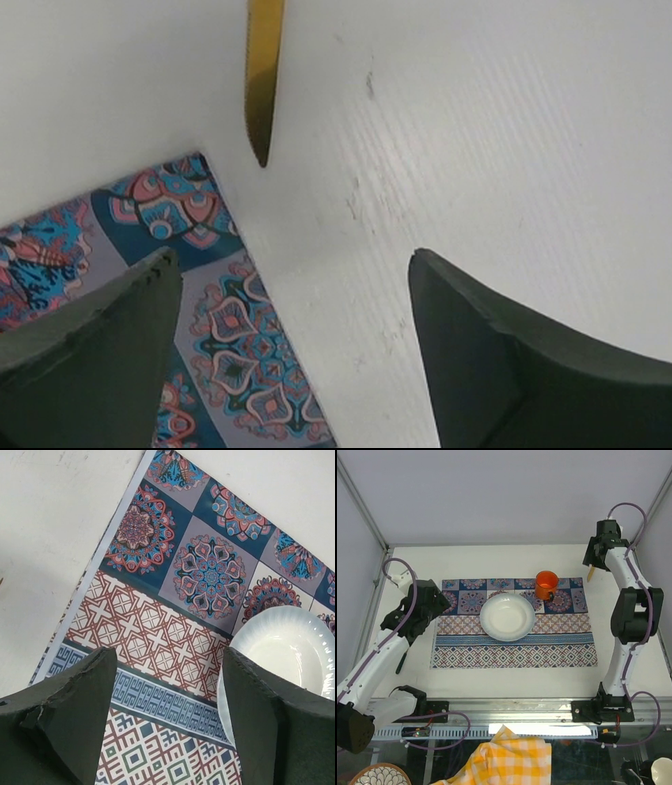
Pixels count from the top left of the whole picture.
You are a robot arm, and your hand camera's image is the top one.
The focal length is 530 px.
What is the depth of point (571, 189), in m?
0.263
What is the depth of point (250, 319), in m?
0.268
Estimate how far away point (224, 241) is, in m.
0.258
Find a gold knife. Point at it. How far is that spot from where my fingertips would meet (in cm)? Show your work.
Where the fingertips would meet: pixel (296, 259), depth: about 14.9 cm
Gold knife: pixel (264, 30), depth: about 24.1 cm
Forward = object depth - fingertip depth = 24.1 - 14.9 = 9.2 cm
Right of the fingertips: about -1.5 cm
Down from the fingertips: about -9.3 cm
Total distance = sqrt(forward^2 + right^2 + down^2) = sqrt(9.2^2 + (-1.5)^2 + (-9.3)^2) = 13.2 cm
